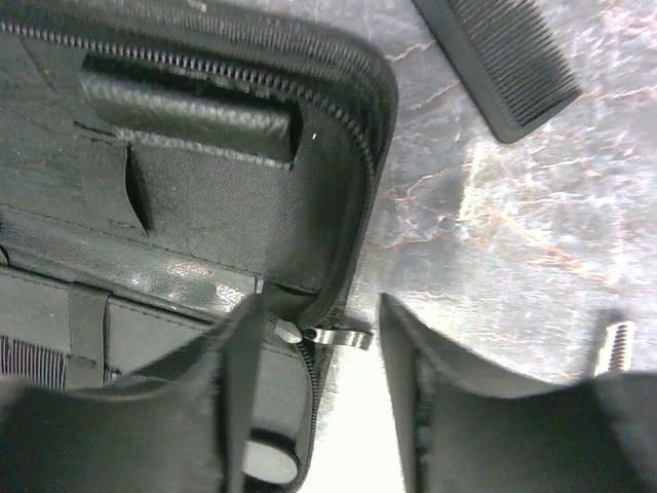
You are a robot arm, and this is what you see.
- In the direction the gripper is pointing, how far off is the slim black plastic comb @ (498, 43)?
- ~43mm
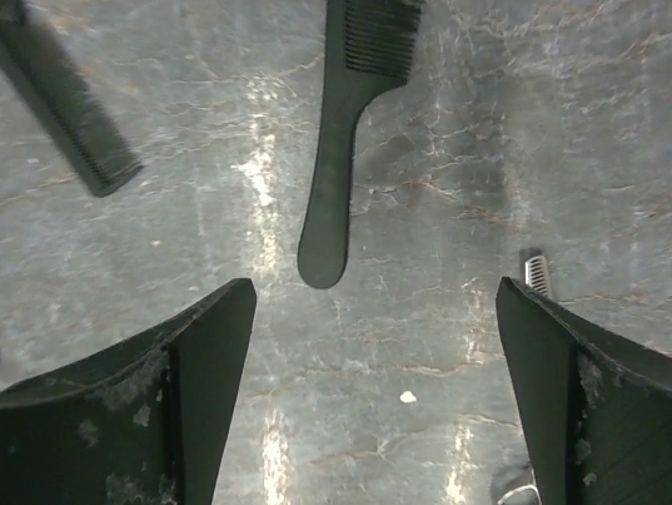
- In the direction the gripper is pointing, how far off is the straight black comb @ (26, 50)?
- ~101mm
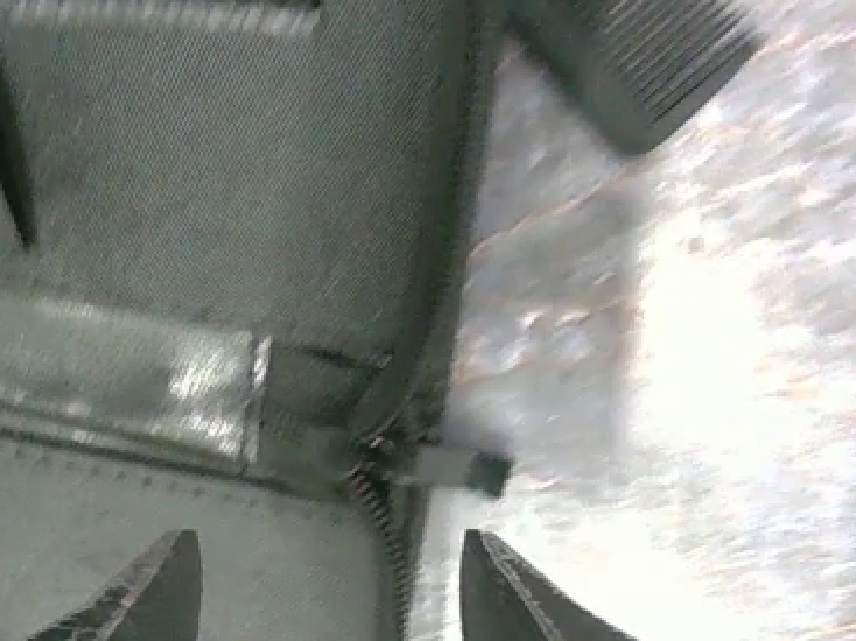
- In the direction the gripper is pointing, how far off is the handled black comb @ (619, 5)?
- ~63mm
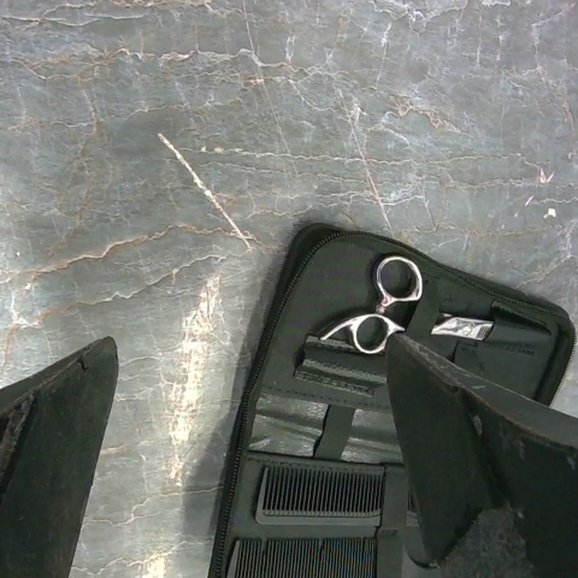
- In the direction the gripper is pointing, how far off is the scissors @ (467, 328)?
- ~79mm
